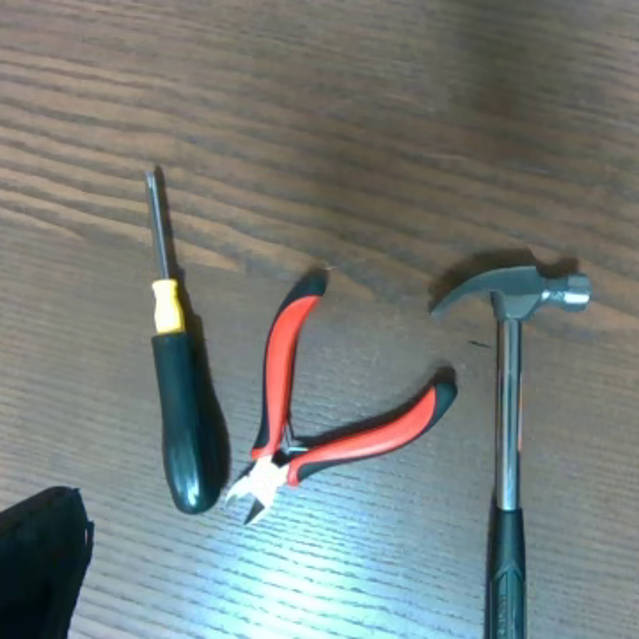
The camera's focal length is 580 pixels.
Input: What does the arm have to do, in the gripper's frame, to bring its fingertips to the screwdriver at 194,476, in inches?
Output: Left 2.8 inches; down 3.5 inches; forward 4.5 inches
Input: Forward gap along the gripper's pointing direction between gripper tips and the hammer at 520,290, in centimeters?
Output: 15.4 centimeters
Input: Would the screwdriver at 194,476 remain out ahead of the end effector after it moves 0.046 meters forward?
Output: Yes
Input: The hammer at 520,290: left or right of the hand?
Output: Right
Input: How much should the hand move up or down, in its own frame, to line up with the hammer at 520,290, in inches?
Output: Down 0.9 inches
